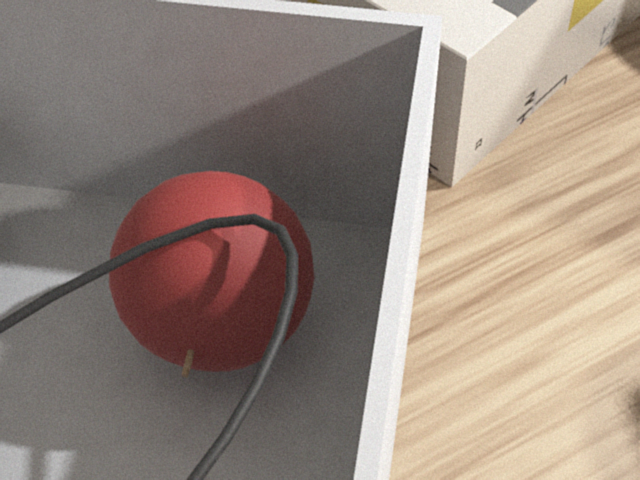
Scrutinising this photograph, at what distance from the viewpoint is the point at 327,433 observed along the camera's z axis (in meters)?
0.44

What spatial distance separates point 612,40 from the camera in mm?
571

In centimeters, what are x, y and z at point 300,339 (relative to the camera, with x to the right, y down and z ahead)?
(-0.8, 4.0, 46.5)

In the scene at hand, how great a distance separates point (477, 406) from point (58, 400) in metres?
0.16

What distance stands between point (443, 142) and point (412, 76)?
0.08m

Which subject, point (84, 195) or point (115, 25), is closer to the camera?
point (115, 25)

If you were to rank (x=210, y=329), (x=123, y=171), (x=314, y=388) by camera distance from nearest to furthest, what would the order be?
(x=210, y=329) → (x=314, y=388) → (x=123, y=171)

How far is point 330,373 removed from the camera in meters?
0.46

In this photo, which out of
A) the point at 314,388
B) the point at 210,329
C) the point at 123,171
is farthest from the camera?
the point at 123,171

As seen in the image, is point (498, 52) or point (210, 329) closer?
point (210, 329)

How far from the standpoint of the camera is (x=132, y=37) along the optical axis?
431 mm

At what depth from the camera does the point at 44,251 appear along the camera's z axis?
0.49 meters

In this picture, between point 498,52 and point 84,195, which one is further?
point 84,195

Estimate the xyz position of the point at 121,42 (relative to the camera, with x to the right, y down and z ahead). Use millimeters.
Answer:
(-75, -74, 434)

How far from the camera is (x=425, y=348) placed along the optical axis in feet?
1.52

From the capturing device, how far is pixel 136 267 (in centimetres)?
40.8

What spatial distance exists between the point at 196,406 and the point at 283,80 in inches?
5.11

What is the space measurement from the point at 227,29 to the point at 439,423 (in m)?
0.17

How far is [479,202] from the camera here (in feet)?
1.67

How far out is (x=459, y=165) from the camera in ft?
1.66

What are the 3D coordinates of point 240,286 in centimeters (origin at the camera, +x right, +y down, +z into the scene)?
(-2.8, 1.6, 40.2)

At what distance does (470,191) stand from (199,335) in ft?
0.53

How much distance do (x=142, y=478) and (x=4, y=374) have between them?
0.07m
